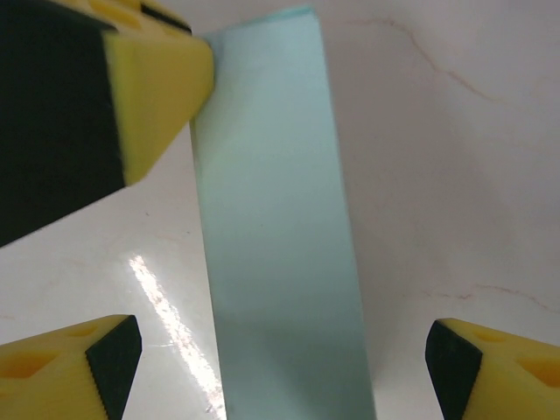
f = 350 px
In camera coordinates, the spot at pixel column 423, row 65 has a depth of 19.2 centimetres.
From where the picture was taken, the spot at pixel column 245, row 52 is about 9.8 centimetres away.
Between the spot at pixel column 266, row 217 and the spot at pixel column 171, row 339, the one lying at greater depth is the spot at pixel column 171, row 339.
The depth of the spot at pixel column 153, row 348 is 20.4 centimetres.
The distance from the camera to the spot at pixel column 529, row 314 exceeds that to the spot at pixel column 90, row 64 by 11.5 centimetres.
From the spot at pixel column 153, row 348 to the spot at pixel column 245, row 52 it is 17.9 centimetres.
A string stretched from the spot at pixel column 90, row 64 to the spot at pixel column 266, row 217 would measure 5.3 centimetres.
